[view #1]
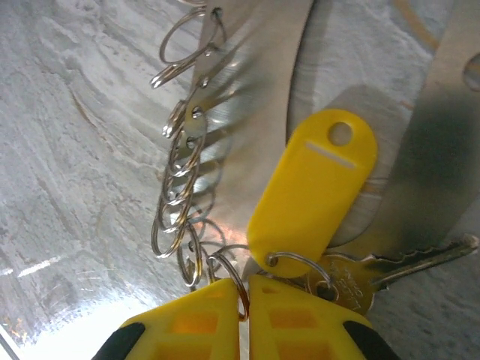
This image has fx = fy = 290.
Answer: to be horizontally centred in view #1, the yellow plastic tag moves left.
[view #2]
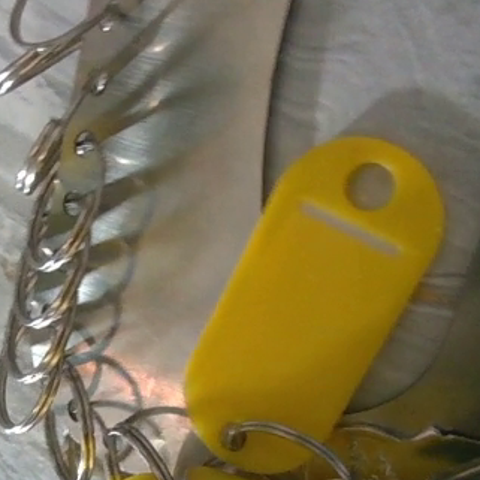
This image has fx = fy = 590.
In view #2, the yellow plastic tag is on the right.
